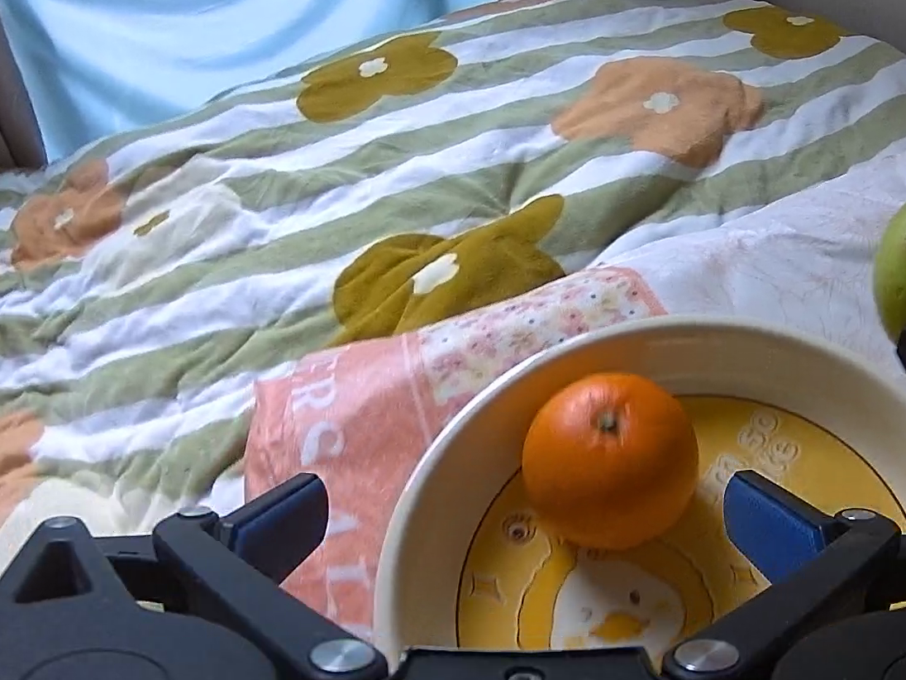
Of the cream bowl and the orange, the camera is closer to the orange.
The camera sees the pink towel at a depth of 247mm.
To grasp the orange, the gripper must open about 56mm.
